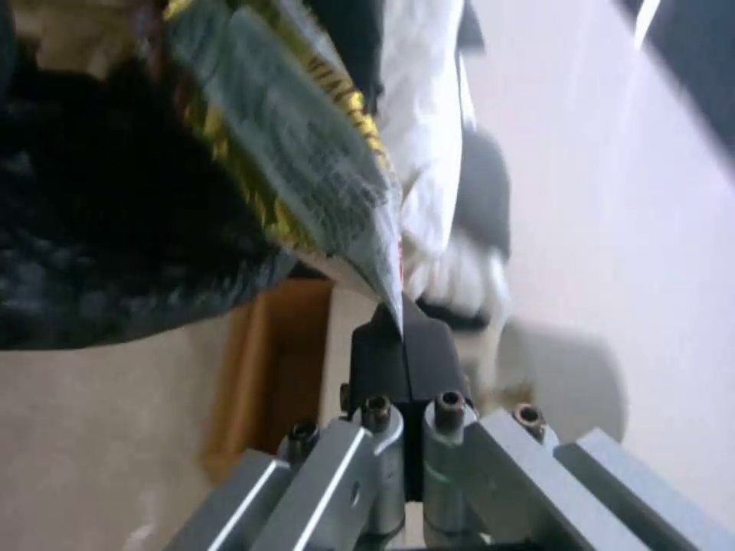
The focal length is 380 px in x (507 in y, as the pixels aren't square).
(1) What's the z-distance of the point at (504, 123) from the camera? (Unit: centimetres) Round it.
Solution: About 203 centimetres.
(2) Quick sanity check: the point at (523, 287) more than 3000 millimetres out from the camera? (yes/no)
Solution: No.
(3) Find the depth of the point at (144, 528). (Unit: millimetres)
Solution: Its depth is about 656 millimetres.
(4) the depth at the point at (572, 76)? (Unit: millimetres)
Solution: Its depth is about 2248 millimetres.
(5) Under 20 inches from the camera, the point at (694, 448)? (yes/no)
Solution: No.
